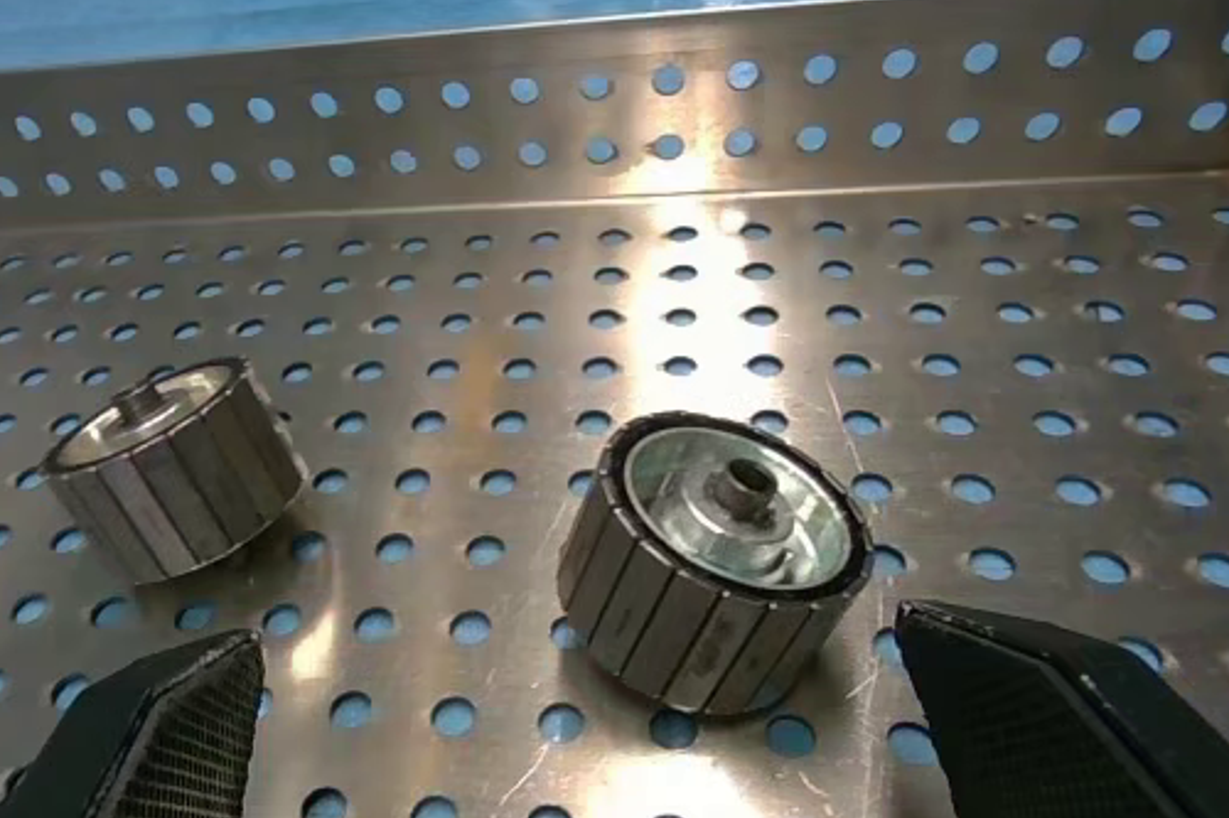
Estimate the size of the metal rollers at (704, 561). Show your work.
Real size: about 4.0 cm
Edge pixels: (622, 685), (783, 444)
Size in pixels = sqrt((783 - 622)^2 + (685 - 444)^2) = 290 px
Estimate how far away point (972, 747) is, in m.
0.09
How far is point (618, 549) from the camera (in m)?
0.12
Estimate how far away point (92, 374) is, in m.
0.20
